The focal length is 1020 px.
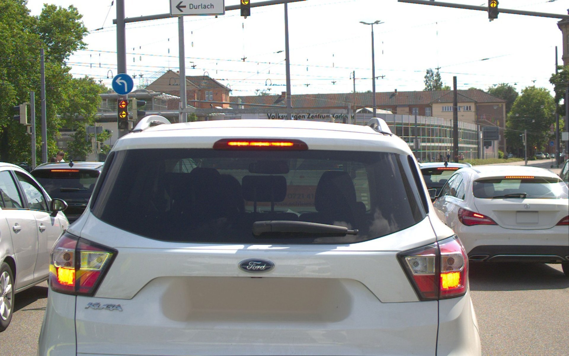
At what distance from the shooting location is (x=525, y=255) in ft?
39.9

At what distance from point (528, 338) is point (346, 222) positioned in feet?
18.6

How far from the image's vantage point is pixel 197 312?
3.70 metres

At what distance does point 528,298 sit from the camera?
11.2 m

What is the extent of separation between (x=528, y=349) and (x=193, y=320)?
17.6 feet

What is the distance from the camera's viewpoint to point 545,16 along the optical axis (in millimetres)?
28301

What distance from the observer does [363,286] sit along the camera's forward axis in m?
3.61

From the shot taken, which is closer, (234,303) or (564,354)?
(234,303)

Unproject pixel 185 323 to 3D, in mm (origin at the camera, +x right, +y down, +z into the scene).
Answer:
(-334, 508, 3476)

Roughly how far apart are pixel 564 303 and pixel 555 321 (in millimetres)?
1199

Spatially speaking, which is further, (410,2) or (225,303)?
(410,2)

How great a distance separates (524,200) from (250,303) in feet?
30.3

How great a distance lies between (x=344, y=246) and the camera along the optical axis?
11.9 ft

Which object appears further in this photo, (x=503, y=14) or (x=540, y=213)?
(x=503, y=14)

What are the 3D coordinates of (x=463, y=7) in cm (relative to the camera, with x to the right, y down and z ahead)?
(503, -460, 2825)

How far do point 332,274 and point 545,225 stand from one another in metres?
9.24

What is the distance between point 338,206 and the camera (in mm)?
3642

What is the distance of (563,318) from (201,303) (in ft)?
23.1

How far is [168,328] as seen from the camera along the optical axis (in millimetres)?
3587

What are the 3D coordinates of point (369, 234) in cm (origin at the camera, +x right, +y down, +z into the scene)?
(32, 21, 367)

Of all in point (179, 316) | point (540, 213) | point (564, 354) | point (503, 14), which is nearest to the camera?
point (179, 316)

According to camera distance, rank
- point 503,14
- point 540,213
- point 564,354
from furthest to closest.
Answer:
1. point 503,14
2. point 540,213
3. point 564,354

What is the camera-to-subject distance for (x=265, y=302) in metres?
3.62
